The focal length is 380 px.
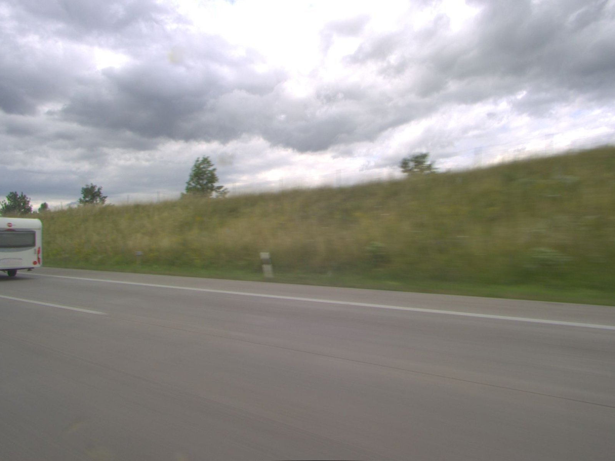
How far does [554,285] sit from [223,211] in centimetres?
2383

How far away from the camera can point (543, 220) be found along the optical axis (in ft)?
50.9

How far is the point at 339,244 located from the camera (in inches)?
699

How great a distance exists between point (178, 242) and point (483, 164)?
19.8 meters

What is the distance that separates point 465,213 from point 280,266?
917 centimetres

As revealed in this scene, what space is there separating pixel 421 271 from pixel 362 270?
8.41ft

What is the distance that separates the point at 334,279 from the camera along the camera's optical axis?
13513 mm

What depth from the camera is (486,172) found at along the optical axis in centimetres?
2197

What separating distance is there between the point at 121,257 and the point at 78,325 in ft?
69.2

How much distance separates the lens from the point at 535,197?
1738 cm

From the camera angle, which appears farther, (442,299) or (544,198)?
(544,198)

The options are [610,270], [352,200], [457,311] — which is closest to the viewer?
[457,311]

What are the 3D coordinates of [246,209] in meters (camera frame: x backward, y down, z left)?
(-29.24, -1.58, 4.67)

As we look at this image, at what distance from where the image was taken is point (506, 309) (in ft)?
27.4

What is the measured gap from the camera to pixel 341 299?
32.6ft

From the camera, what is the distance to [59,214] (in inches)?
1850

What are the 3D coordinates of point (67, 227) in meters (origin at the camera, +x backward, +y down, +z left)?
(-39.42, -0.26, 24.63)

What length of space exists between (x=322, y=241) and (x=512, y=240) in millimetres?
8163

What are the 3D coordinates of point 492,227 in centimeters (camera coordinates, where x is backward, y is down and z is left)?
(-1519, -13, -753)

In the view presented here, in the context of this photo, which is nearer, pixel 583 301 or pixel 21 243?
pixel 583 301

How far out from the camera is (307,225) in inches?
815

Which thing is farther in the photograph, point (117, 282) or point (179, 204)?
point (179, 204)

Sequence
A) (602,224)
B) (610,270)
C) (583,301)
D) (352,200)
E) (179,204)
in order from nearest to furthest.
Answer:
(583,301), (610,270), (602,224), (352,200), (179,204)
